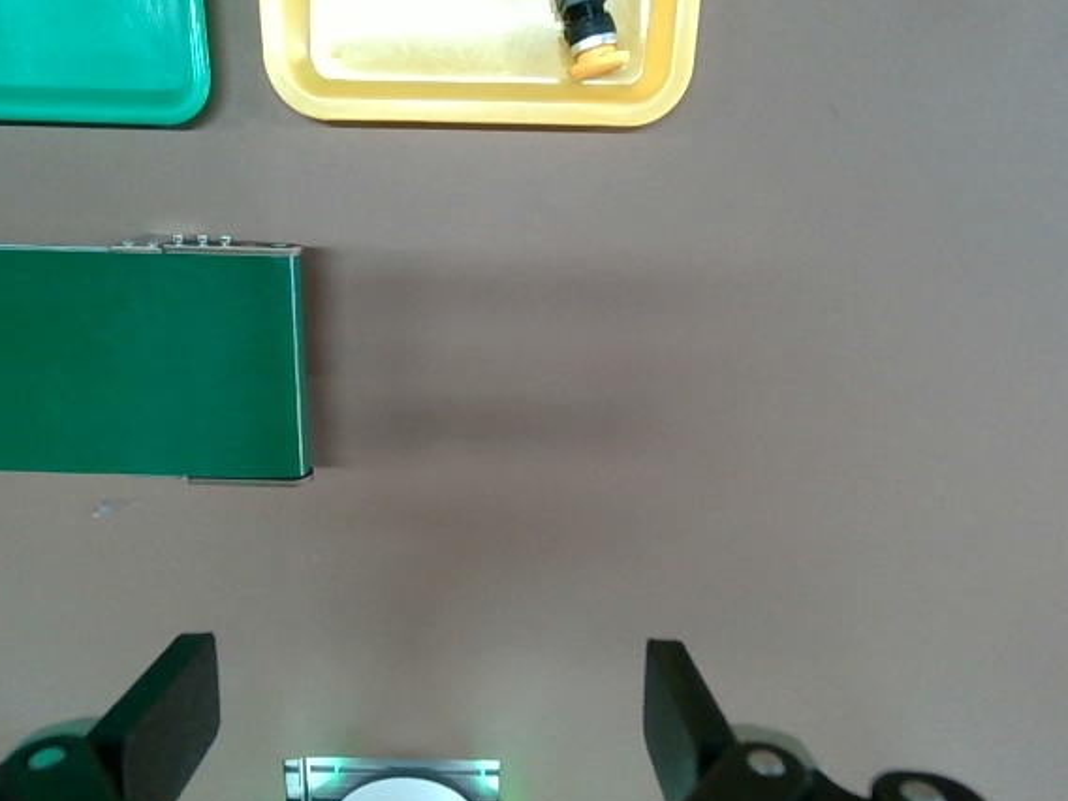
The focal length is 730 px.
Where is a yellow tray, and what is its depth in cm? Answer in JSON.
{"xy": [408, 31], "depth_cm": 46.2}
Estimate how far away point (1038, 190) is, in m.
0.500
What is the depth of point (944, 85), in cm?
47.7
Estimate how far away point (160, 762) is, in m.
0.123
